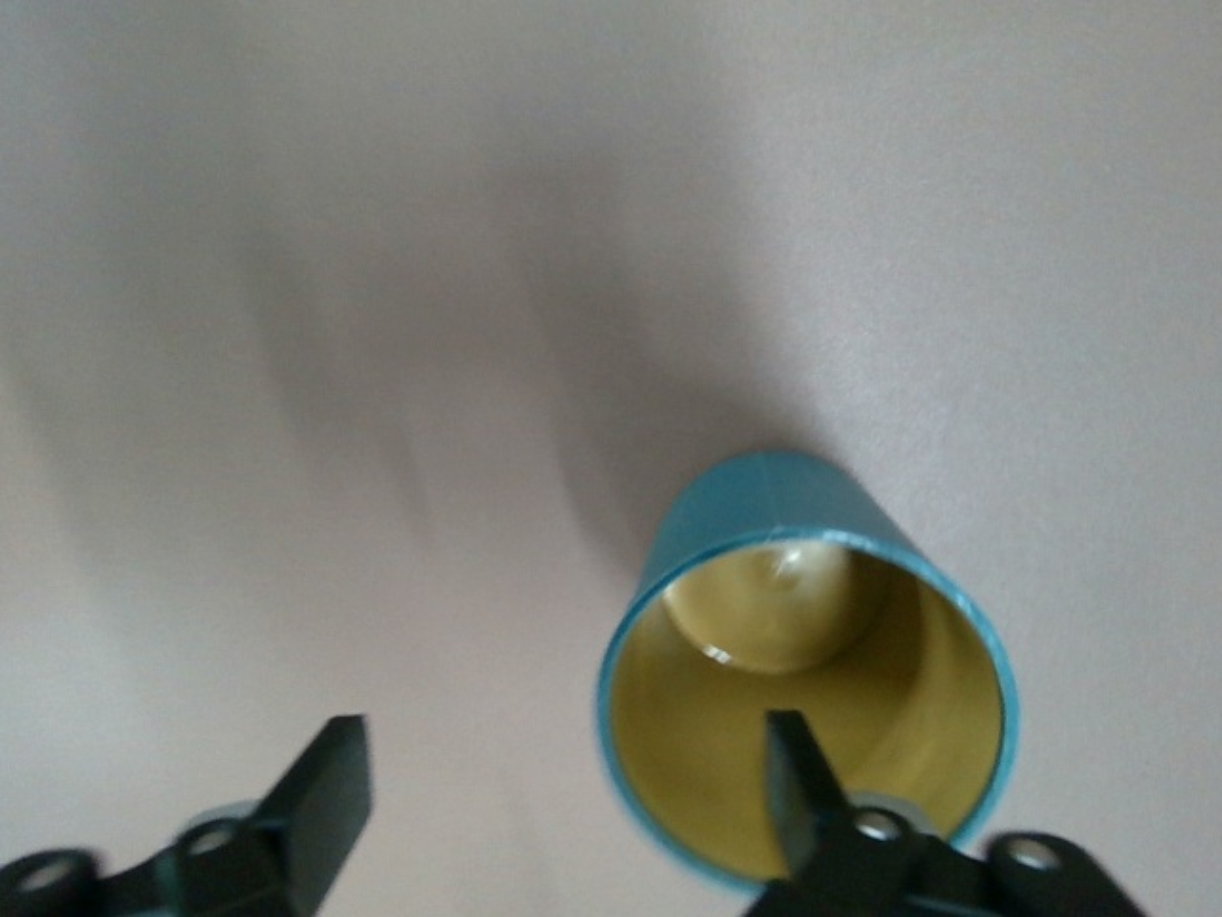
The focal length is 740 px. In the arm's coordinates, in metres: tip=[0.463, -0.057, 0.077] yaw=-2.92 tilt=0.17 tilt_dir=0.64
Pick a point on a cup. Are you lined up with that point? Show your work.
Cup: pixel (783, 597)
Spot straight below the gripper: (617, 599)
Error right in the image ≈ 0.053 m
Error up in the image ≈ 0.006 m
Image right, in the arm's axes = (cos(yaw), sin(yaw)) = (cos(-2.92), sin(-2.92)) = (-0.976, -0.220)
Image up, in the arm's axes = (-sin(yaw), cos(yaw)) = (0.220, -0.976)
Move = error right × image right + error up × image up = 0.053 × (-0.976, -0.220) + 0.006 × (0.220, -0.976) = (-0.050, -0.018) m
New position = tip + move = (0.463, -0.057) + (-0.050, -0.018) = (0.413, -0.075) m
Distance to move = √((-0.050)² + (-0.018)²) = 0.053 m
Lined up (within 0.02 m)? 0.053 ≥ 0.02, so no
